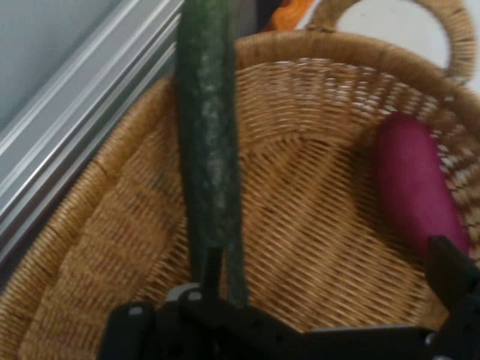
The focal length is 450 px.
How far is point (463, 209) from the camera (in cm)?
30.3
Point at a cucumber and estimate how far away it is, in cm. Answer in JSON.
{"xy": [205, 142], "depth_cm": 25.7}
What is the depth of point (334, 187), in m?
0.33
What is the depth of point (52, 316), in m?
0.27
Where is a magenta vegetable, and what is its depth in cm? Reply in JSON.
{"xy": [415, 188], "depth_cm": 29.2}
